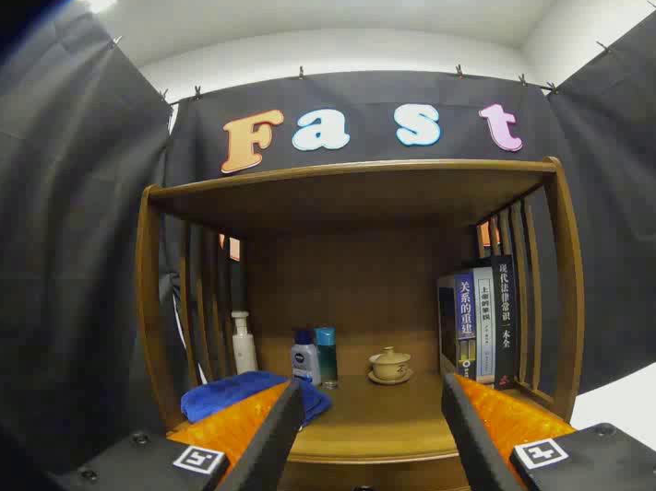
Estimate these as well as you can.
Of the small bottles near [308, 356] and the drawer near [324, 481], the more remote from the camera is the small bottles.
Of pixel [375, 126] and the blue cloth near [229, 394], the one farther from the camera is pixel [375, 126].
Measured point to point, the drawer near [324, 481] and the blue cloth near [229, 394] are 19.9 cm apart.
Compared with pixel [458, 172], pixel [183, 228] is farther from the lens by 15.1 cm.
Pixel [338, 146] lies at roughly 121.5 cm from the camera.
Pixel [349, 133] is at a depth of 122.7 cm.
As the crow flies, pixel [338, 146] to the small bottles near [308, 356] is 98.0 cm.
